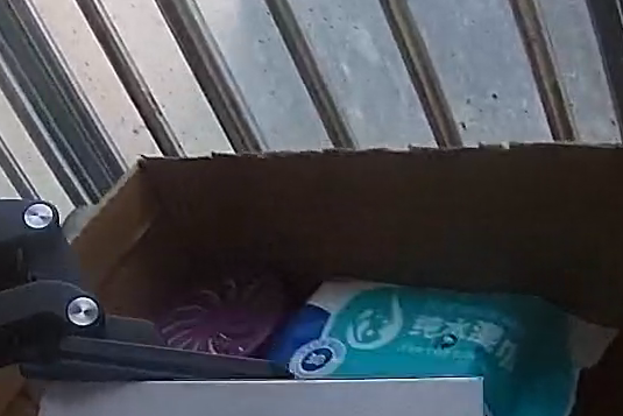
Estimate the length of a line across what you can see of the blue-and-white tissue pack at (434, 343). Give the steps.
Physical size ≈ 10.1 cm
Edges: (312, 297), (575, 396)
Size in the image = √((575 − 312)² + (396 − 297)²) = 281 px
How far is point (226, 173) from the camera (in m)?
0.332
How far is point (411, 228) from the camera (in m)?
0.298
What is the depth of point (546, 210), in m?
0.268
